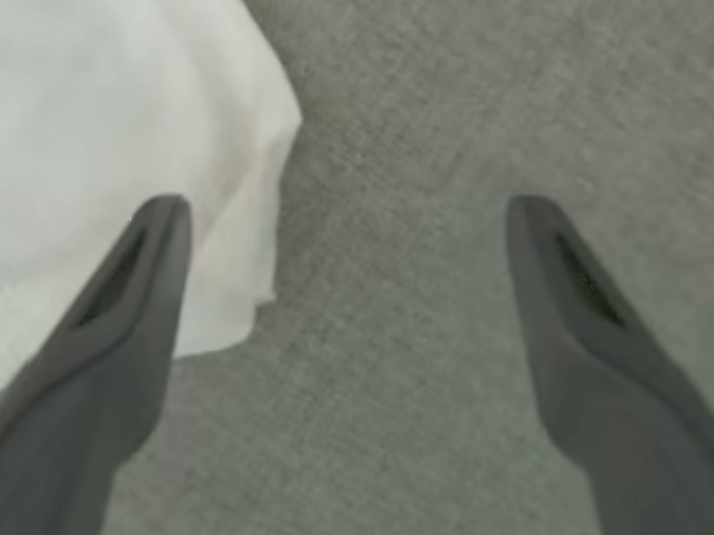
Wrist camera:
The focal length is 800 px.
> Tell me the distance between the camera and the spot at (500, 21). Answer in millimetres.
132 mm.
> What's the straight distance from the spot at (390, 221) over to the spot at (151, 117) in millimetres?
44 mm.
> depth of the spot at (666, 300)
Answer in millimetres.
151 mm.
